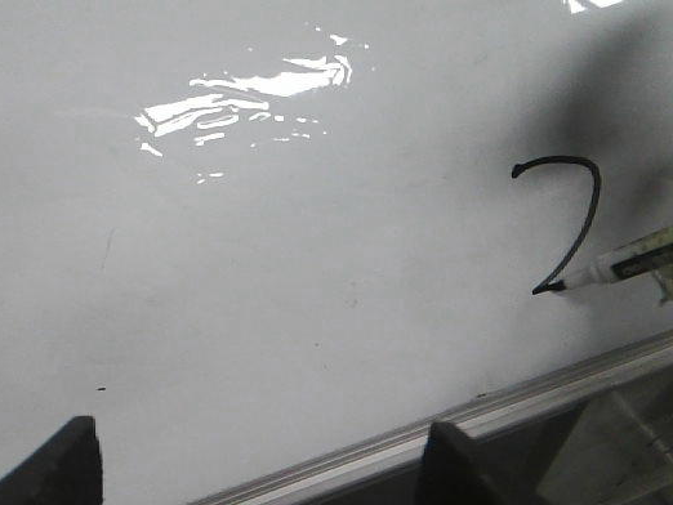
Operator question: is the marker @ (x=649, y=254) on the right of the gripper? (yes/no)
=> Yes
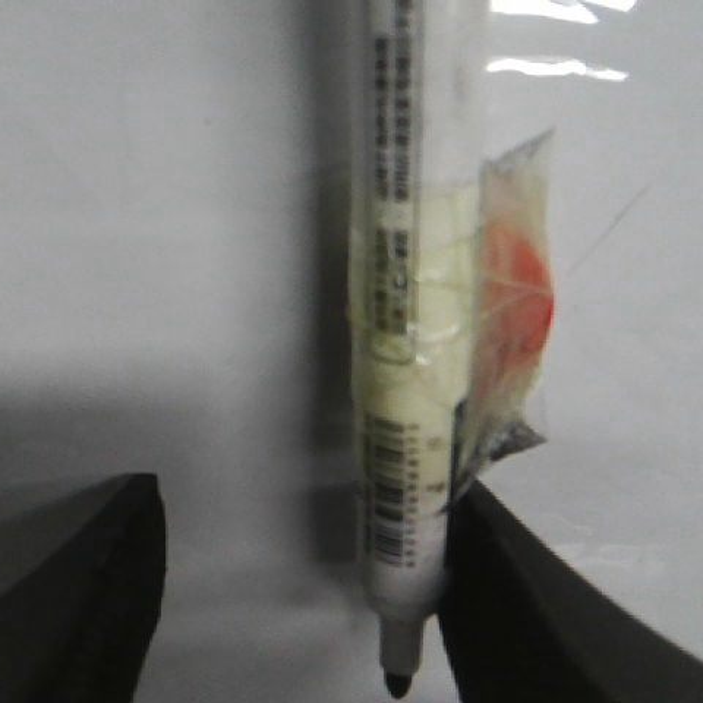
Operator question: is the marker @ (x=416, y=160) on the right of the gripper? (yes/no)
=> Yes
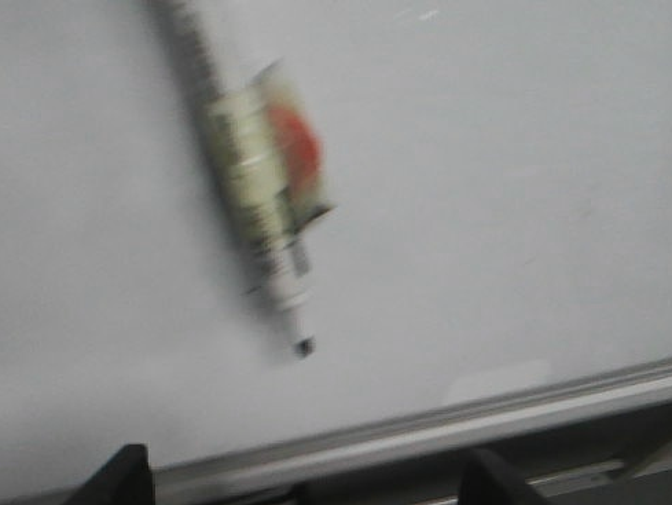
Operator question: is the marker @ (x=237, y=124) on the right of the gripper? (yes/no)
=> No
